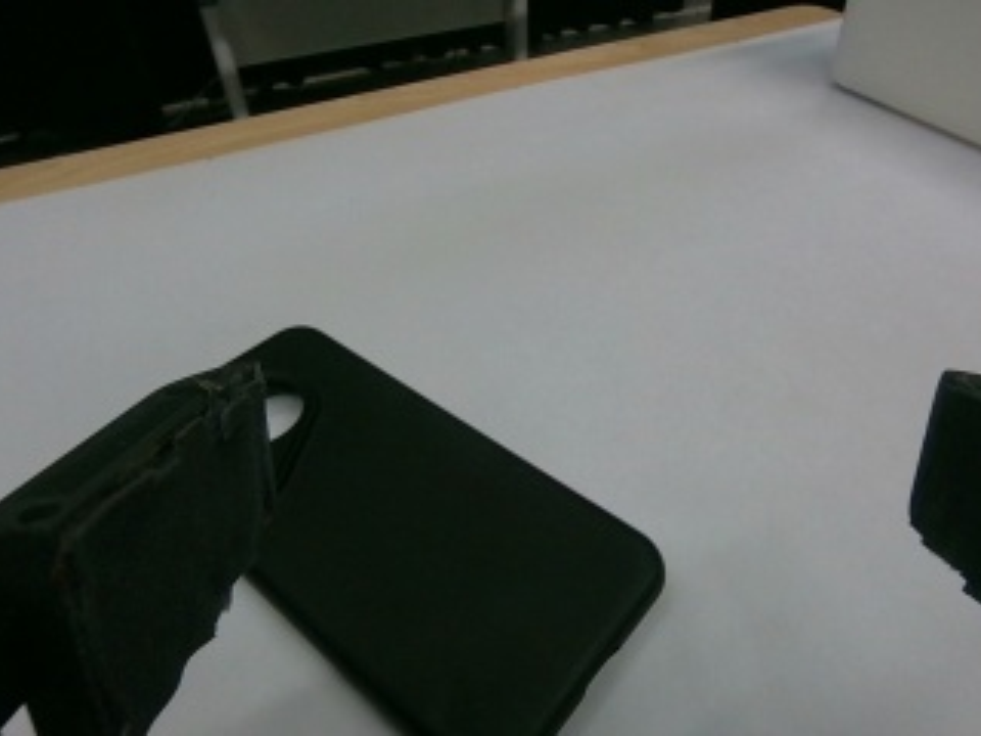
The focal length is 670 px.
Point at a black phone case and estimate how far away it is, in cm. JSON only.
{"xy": [470, 587], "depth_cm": 17.1}
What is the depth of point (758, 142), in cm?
38.5
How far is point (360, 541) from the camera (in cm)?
18.1
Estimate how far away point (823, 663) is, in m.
0.166
